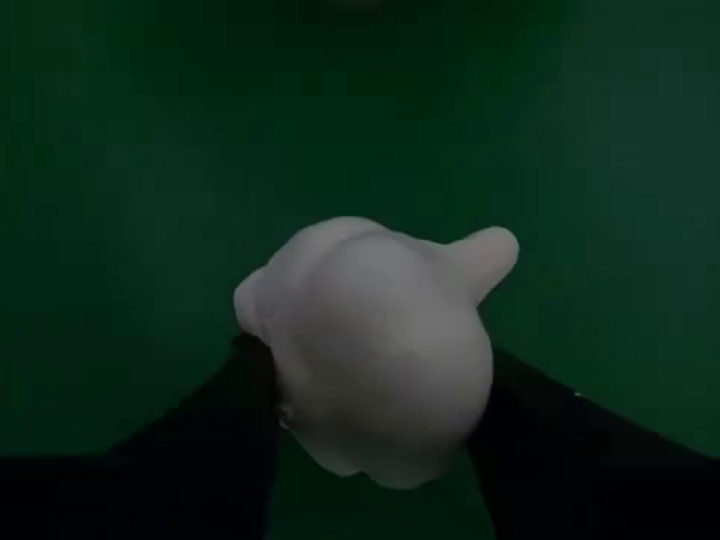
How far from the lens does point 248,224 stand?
0.147 m

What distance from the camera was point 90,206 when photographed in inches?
5.56

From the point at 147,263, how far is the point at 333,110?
0.255ft

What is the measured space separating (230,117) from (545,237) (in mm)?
109

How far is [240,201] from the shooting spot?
0.490ft

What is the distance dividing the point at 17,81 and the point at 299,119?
9.1 cm

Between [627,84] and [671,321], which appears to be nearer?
[671,321]

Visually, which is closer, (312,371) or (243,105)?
(312,371)

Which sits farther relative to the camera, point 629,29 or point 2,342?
point 629,29

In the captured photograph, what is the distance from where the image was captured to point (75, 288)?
0.440 feet

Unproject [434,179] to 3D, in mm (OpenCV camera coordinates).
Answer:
(24, -29, 160)

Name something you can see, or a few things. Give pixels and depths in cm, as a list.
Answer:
- garlic bulb (366,353): 8.5 cm

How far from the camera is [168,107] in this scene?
0.155m

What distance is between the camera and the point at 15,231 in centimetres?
13.6

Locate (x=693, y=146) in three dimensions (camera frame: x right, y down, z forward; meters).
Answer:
(0.116, -0.043, 0.177)

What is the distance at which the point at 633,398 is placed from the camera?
0.149 m

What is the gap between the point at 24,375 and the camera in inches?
4.95

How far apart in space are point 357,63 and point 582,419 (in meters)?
0.139
